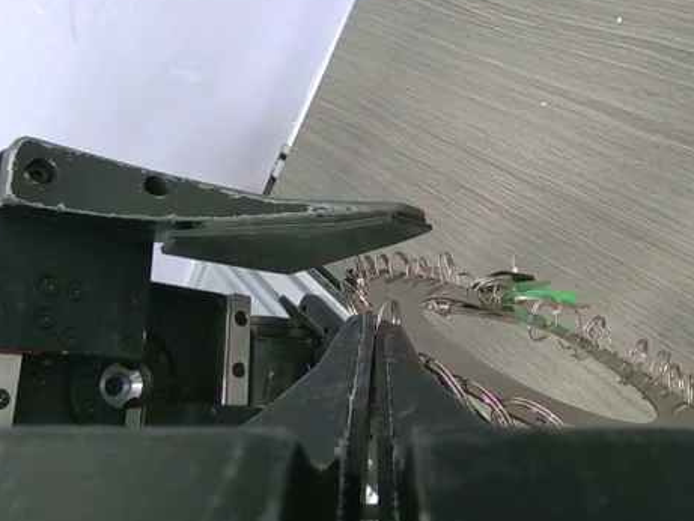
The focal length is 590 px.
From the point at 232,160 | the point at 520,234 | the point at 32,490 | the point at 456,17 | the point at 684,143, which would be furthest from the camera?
the point at 232,160

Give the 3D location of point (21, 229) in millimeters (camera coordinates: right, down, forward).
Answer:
(-96, -9, 179)

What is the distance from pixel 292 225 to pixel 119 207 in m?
0.052

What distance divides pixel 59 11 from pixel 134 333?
1.530ft

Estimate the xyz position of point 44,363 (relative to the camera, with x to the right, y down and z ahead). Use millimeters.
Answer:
(-92, 31, 184)

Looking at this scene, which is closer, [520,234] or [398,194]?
[520,234]

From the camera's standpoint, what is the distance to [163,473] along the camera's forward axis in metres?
0.034

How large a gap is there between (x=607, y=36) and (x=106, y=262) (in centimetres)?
36.2

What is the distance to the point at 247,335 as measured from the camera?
0.781 feet

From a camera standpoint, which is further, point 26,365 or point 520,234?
point 520,234

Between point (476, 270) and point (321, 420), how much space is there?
376 millimetres

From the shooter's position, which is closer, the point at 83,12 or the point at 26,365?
the point at 26,365

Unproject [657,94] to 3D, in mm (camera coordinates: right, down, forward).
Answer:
(199, -107, 364)

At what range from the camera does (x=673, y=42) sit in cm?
36.1

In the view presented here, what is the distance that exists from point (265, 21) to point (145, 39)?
13.0 centimetres

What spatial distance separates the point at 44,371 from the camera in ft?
0.602

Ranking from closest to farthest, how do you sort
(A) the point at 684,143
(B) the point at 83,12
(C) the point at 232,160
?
1. (A) the point at 684,143
2. (B) the point at 83,12
3. (C) the point at 232,160

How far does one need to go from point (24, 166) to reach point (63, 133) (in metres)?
0.470

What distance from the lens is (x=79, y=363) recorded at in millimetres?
189

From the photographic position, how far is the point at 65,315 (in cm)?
18.3

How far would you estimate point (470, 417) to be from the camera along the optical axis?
8.6cm

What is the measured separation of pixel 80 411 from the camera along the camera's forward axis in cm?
18.8

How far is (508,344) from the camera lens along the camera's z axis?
1.366 feet
